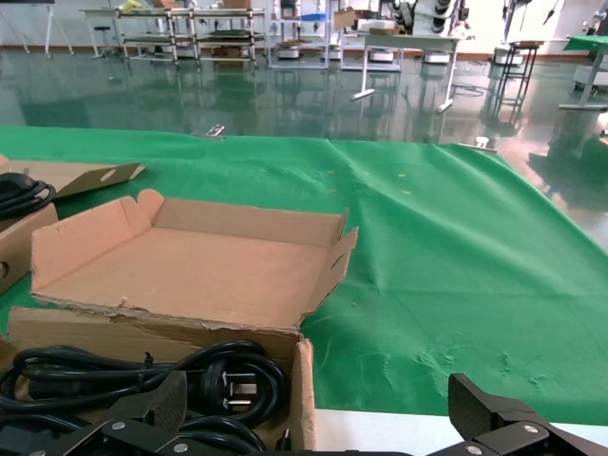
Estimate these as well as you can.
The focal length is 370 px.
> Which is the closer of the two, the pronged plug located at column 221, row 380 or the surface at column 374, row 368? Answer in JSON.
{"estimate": "pronged plug located at column 221, row 380"}
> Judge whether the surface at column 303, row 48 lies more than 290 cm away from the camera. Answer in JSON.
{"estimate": true}
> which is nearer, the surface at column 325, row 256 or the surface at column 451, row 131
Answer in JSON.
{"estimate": "surface at column 325, row 256"}
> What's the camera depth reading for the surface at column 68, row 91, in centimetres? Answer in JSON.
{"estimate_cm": 401.9}
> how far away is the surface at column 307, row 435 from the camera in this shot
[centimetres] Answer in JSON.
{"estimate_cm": 19.6}
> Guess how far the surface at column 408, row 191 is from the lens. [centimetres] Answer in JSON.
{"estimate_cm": 53.7}
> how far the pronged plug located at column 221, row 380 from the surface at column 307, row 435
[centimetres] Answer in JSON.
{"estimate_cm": 7.6}
